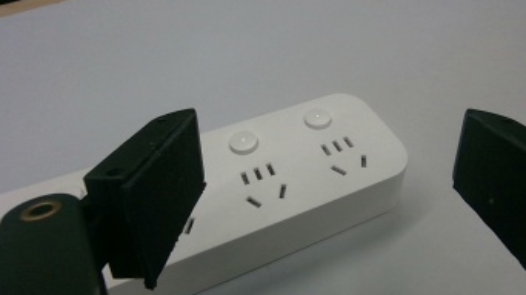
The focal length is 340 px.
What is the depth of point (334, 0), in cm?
37.1
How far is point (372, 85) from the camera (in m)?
0.257
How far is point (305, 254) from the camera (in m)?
0.163
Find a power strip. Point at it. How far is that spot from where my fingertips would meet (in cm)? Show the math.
Where the fingertips would meet: at (320, 128), depth: about 10.8 cm
Power strip: at (305, 165), depth: about 16.1 cm
Forward = object depth - fingertip depth = 16.1 - 10.8 = 5.3 cm
Right of the fingertips: about -0.5 cm
Down from the fingertips: about 1.5 cm
Distance = sqrt(forward^2 + right^2 + down^2) = sqrt(5.3^2 + (-0.5)^2 + 1.5^2) = 5.5 cm
